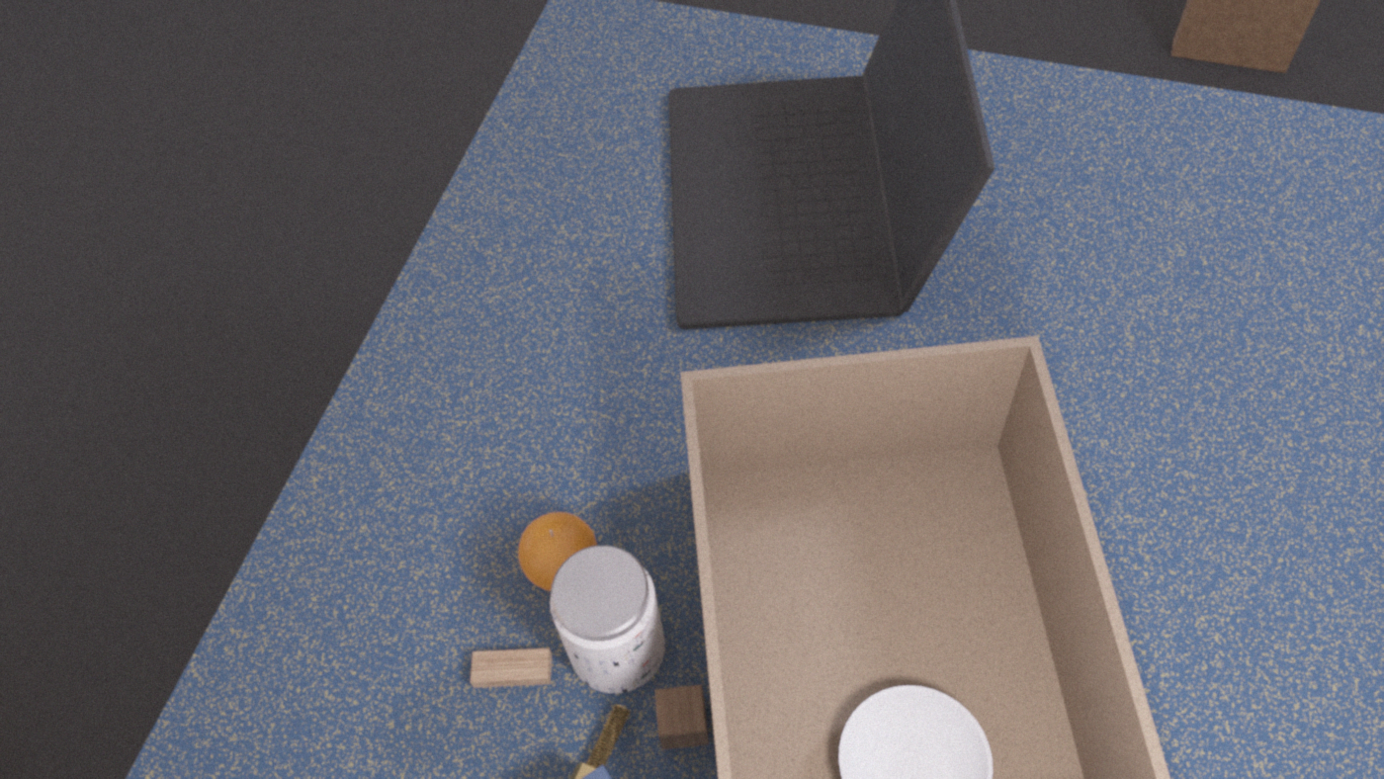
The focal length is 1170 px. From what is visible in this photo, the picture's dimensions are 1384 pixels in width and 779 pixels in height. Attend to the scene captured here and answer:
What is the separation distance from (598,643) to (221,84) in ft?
7.207

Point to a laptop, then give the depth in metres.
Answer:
(827,181), 1.298 metres

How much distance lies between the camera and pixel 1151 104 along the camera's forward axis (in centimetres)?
135.0

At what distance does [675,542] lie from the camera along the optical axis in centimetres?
108.5

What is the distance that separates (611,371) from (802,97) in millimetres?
425

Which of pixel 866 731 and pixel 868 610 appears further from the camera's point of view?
pixel 868 610

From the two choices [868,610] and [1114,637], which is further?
[868,610]

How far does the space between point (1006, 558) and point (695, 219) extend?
0.491 metres

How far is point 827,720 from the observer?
0.985 m

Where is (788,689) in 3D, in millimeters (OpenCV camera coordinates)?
(82, 256, 1001)

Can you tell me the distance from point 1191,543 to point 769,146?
0.614 meters

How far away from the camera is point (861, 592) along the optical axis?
3.427 feet

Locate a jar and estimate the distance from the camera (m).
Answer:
[608,618], 0.907 m

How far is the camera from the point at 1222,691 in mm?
982

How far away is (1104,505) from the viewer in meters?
1.080

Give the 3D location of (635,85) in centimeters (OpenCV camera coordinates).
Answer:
(-6.9, -36.6, 141.5)

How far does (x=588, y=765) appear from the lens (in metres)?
0.954

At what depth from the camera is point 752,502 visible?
109.9 cm

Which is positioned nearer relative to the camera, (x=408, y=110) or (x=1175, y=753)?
(x=1175, y=753)
